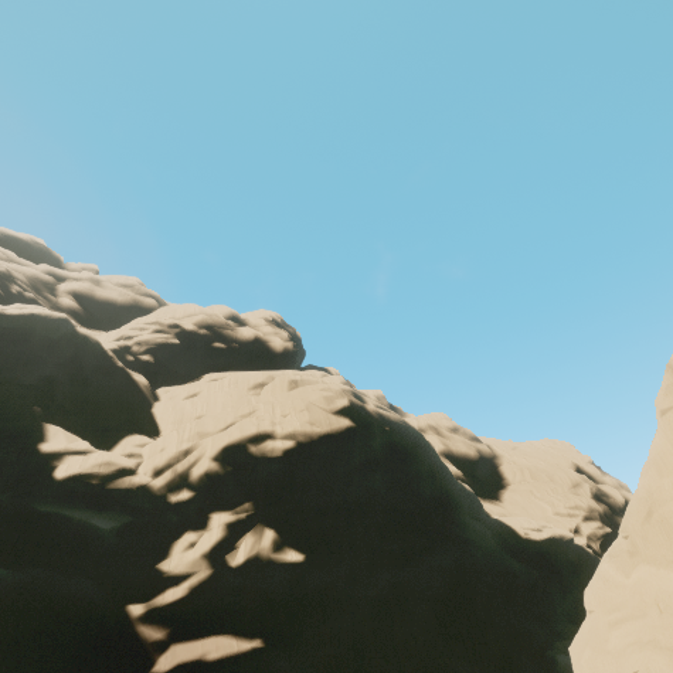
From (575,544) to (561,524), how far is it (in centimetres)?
740

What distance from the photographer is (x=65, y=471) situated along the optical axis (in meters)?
35.5

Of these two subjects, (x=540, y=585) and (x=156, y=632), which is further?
(x=540, y=585)

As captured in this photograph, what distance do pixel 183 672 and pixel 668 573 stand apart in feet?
92.8

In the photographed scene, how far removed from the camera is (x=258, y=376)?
174 feet

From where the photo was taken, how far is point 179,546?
3562 cm

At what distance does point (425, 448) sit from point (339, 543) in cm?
1763

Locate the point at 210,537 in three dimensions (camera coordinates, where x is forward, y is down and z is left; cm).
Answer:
(3597, 1580, 1006)

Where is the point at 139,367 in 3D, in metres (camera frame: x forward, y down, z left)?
(55.47, 3.88, 24.73)

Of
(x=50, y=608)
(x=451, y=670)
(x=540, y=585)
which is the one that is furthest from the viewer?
(x=540, y=585)

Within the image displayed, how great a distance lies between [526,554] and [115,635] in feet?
153

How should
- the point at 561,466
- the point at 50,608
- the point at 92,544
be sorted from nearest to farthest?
1. the point at 50,608
2. the point at 92,544
3. the point at 561,466

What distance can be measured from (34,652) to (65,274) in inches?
2614

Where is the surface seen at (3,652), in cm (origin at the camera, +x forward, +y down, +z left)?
(2452, 1715, 1818)

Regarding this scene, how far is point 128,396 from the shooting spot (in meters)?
50.3

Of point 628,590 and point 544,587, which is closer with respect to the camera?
point 628,590

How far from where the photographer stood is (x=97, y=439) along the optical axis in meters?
44.0

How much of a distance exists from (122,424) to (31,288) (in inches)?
1383

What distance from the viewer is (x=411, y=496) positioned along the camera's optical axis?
4939 cm

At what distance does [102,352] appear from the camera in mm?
52228

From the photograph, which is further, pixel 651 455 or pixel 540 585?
pixel 540 585

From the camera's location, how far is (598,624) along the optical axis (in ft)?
55.5

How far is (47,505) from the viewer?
35.4 meters
